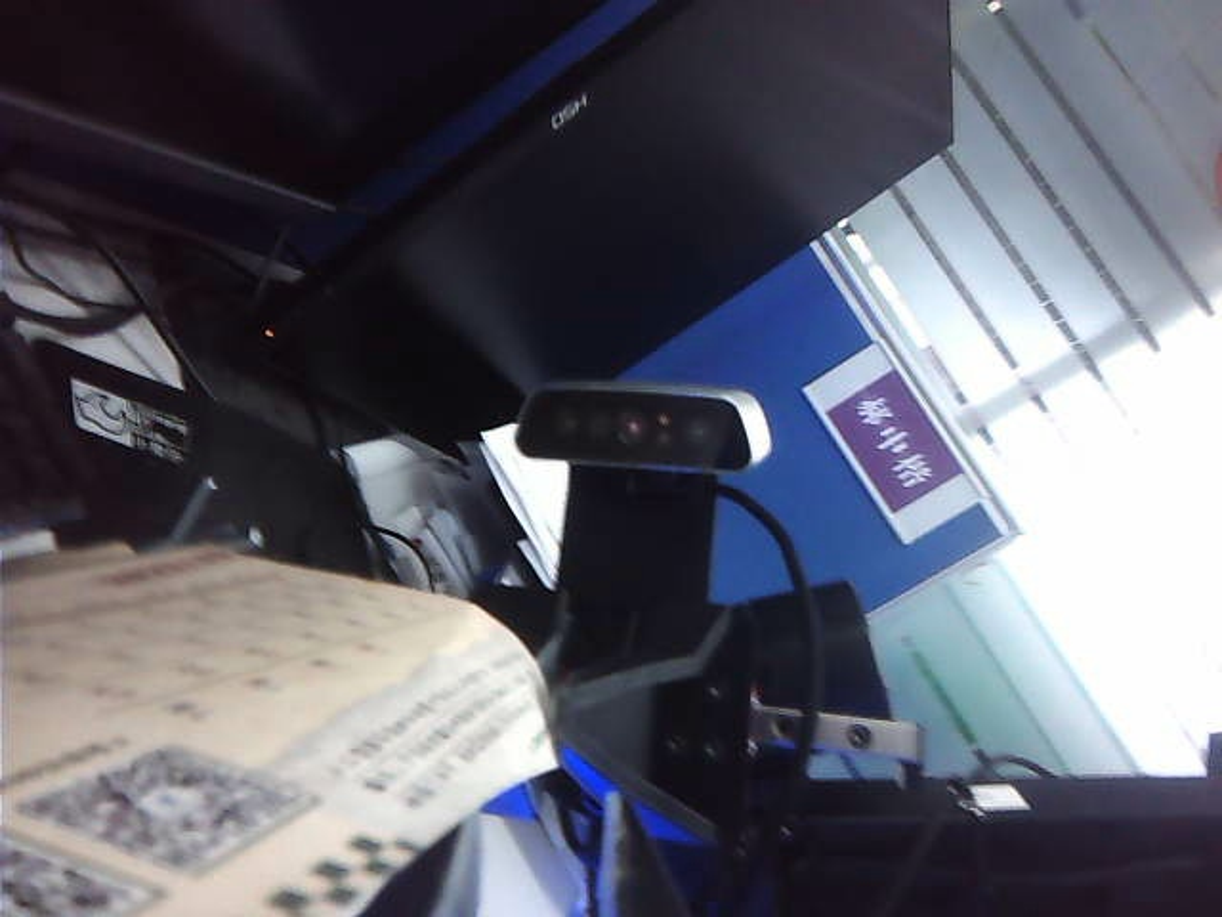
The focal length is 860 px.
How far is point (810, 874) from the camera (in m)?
0.322
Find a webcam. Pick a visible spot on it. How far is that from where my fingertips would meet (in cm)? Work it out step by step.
Where the fingertips would meet: pixel (542, 808), depth ≈ 9.5 cm
Webcam: pixel (638, 425), depth ≈ 26.3 cm
Forward = object depth - fingertip depth = 26.3 - 9.5 = 16.8 cm
Right of the fingertips ≈ 1.3 cm
Down from the fingertips ≈ -4.9 cm
Distance = sqrt(forward^2 + right^2 + down^2) = sqrt(16.8^2 + 1.3^2 + (-4.9)^2) = 17.5 cm
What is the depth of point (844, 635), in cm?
31.6
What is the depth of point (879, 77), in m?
0.666
